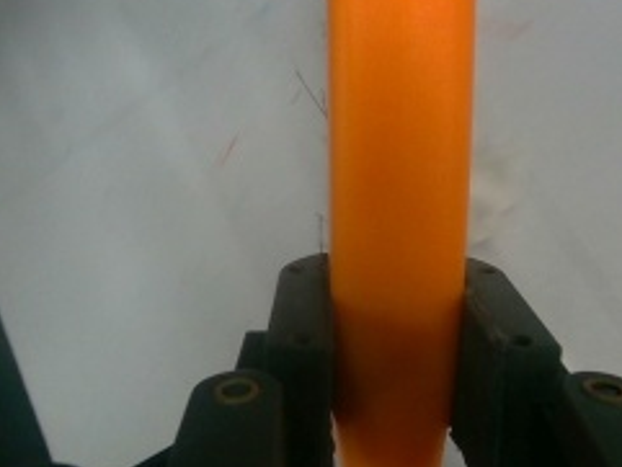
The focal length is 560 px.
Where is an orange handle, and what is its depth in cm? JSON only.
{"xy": [401, 1], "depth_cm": 7.8}
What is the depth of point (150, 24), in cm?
22.1
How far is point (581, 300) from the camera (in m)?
0.167
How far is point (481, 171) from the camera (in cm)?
17.9
